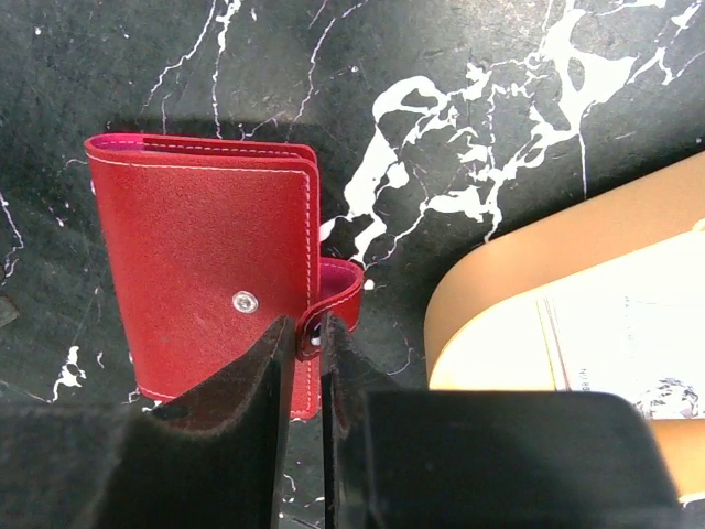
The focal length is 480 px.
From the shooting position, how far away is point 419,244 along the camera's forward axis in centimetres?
17.0

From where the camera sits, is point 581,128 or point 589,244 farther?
point 581,128

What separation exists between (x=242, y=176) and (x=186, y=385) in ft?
0.301

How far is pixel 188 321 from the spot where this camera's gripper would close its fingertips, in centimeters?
4.8

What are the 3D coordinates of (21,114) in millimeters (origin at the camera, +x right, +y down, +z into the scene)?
(-112, -51, 155)

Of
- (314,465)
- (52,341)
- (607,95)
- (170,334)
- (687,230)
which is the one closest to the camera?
(687,230)

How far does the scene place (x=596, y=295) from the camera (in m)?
0.160

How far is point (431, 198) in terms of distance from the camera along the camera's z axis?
6.39 inches

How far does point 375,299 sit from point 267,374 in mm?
93

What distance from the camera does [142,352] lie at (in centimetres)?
17.9

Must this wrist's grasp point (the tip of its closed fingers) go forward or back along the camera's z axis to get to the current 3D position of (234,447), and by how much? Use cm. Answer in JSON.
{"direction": "back", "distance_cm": 9.0}

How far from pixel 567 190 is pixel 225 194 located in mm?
109

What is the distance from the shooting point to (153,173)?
0.142m

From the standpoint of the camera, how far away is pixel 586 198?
0.159m

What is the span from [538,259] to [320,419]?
0.416 feet

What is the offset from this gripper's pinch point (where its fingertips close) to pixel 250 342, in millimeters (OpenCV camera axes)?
(-22, 9, 22)

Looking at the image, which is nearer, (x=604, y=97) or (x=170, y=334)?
(x=604, y=97)

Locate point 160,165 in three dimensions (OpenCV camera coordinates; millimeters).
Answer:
(-58, -30, 141)

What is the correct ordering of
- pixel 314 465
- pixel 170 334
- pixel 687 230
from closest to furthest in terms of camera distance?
pixel 687 230, pixel 170 334, pixel 314 465

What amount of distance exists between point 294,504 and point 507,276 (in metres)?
0.182

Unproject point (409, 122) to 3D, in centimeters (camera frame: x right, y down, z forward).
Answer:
(1.8, -4.4, 15.1)

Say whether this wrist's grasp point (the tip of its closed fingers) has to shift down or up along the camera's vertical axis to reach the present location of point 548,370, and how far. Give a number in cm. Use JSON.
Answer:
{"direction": "down", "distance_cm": 2.1}

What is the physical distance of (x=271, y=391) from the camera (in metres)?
0.097

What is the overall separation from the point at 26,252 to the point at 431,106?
0.534ft

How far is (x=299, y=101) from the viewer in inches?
5.88

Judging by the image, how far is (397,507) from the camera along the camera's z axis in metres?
0.030

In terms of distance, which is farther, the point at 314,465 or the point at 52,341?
the point at 314,465
